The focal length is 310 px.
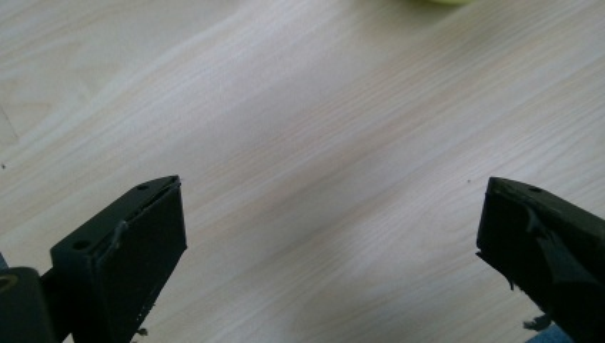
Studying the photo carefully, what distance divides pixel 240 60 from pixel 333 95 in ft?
0.18

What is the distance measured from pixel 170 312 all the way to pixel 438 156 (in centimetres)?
16.4

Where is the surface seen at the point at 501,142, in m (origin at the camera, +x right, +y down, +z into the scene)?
(0.108, -0.016, 0.166)

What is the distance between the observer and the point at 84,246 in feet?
0.20

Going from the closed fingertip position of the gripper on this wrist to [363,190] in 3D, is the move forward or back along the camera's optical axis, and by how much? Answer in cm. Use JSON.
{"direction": "forward", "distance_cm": 5.2}

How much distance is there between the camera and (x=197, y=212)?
0.16m

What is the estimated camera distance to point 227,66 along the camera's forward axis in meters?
0.17

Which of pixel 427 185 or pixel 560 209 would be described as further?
pixel 427 185

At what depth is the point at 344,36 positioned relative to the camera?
0.17 metres

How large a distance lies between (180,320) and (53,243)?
79 mm

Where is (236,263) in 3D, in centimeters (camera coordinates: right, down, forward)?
(-3.5, 4.8, 16.3)

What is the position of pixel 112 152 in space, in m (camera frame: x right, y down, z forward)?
(-0.102, -0.011, 0.166)

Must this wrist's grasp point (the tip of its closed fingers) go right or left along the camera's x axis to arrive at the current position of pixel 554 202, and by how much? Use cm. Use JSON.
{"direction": "right", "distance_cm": 5.1}

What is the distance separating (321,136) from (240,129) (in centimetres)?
4.4

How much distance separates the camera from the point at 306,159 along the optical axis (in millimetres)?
166

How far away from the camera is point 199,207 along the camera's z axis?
0.16 metres

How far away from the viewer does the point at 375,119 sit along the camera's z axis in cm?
16.7

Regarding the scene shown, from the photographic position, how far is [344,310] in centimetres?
16.2

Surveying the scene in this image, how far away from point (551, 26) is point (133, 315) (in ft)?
0.76

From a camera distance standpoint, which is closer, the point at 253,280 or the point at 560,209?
the point at 560,209

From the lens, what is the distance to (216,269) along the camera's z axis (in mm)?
163

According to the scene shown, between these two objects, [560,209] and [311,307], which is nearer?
[560,209]

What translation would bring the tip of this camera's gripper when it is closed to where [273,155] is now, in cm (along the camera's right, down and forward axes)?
(-2.5, -1.6, 5.2)

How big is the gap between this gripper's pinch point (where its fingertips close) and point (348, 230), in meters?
0.06
